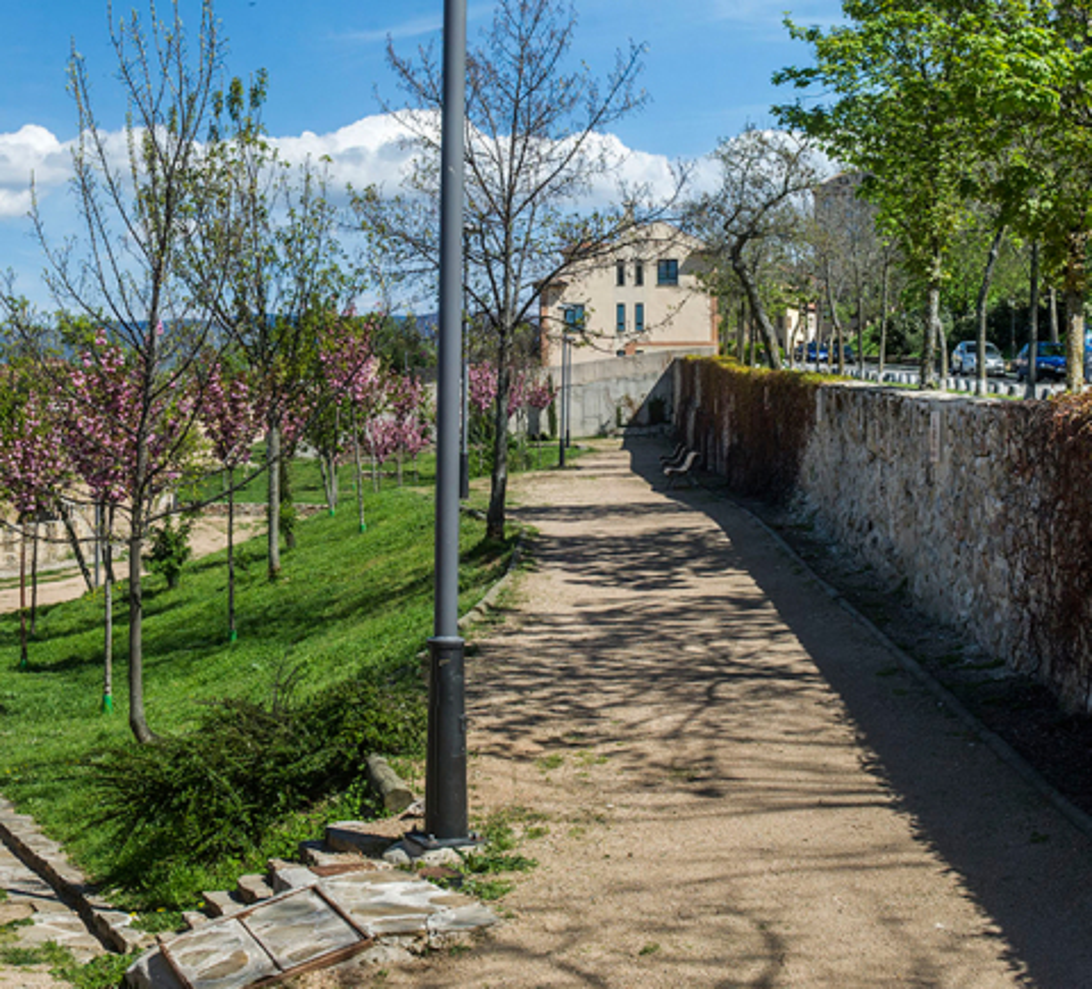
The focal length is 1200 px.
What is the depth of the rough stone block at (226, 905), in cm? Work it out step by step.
Edge pixels: (205, 909), (244, 904)
Actual size ≈ 22.0 cm
Apparent size = √((244 − 205)² + (909 − 904)²) = 39 px
Depth = focal length × actual size / apparent size = 1200 × 22.0 / 39 = 676.9 cm
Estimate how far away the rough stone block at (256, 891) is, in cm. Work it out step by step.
Edge pixels: (235, 890), (273, 890)
Actual size ≈ 21.4 cm
Apparent size = 273 − 235 = 38 px
Depth = focal length × actual size / apparent size = 1200 × 21.4 / 38 = 675.8 cm
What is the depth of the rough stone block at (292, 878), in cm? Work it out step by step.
Edge pixels: (267, 876), (318, 876)
Actual size ≈ 26.6 cm
Apparent size = 318 − 267 = 51 px
Depth = focal length × actual size / apparent size = 1200 × 26.6 / 51 = 625.9 cm
